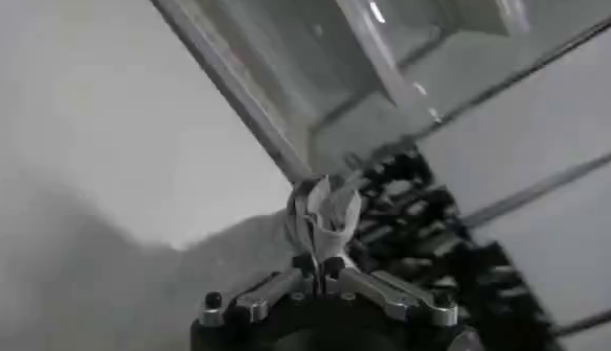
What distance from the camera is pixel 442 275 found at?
150.3 centimetres

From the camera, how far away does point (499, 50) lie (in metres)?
1.003

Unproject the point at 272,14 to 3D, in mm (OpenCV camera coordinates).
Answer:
(-116, -561, 1197)

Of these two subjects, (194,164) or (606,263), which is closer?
(194,164)

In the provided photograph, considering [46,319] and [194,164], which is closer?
[46,319]

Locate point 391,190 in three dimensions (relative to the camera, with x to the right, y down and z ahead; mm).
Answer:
(301, 54, 1221)

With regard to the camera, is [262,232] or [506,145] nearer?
[262,232]

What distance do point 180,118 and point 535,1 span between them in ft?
3.857

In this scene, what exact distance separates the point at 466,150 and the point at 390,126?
919 mm

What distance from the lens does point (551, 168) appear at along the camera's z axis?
1.827 meters

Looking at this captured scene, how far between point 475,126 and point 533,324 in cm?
94.9

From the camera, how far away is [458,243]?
1.498 m

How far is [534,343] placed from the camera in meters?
1.772

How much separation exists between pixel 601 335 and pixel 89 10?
128.45 inches

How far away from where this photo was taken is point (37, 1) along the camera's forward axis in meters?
0.327

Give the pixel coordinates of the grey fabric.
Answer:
(321, 220)

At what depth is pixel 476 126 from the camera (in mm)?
1693

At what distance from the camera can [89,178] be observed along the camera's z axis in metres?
0.276
